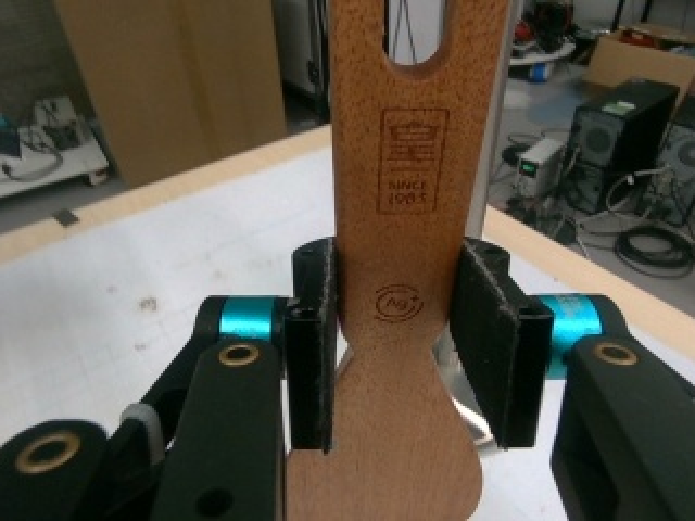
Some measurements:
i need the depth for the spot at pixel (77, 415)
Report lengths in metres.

0.367

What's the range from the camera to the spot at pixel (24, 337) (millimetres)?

436

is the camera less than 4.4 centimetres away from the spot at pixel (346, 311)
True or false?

False.

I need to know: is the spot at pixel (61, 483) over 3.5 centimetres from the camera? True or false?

True.

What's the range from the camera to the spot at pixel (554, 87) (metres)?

2.553

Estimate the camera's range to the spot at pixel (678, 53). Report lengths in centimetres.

208.6

